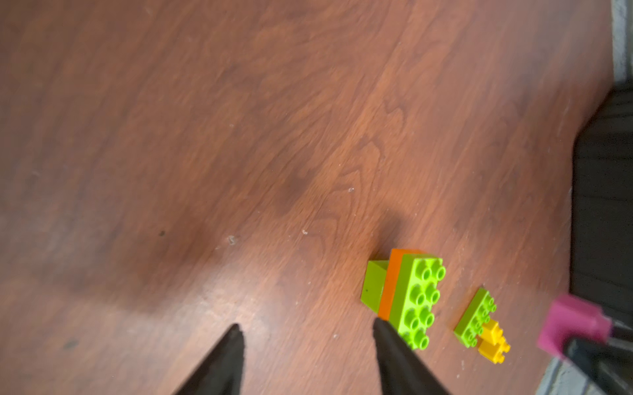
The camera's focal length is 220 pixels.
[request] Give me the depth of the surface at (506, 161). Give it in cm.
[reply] 25.3
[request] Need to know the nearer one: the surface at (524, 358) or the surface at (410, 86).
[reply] surface at (410, 86)
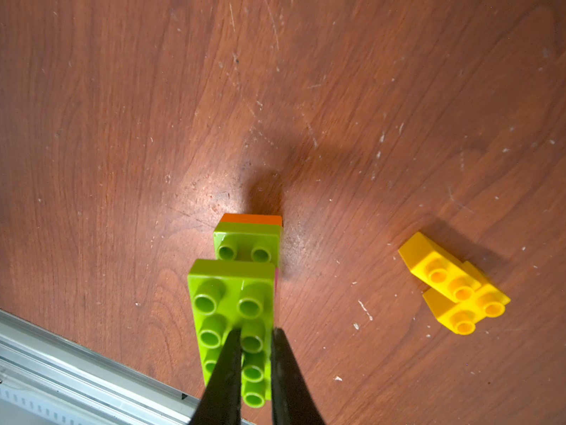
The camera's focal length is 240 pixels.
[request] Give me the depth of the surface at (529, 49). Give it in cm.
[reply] 10.9
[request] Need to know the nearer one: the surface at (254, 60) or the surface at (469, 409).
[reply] surface at (254, 60)
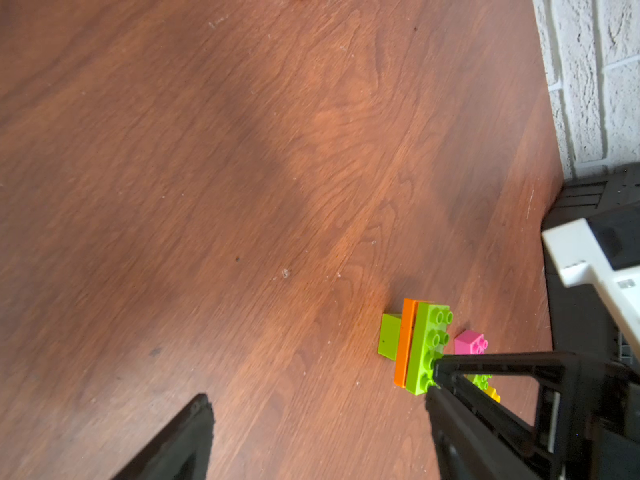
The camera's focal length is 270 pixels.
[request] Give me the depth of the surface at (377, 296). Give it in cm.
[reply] 22.1
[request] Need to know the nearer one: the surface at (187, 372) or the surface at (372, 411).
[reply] surface at (187, 372)
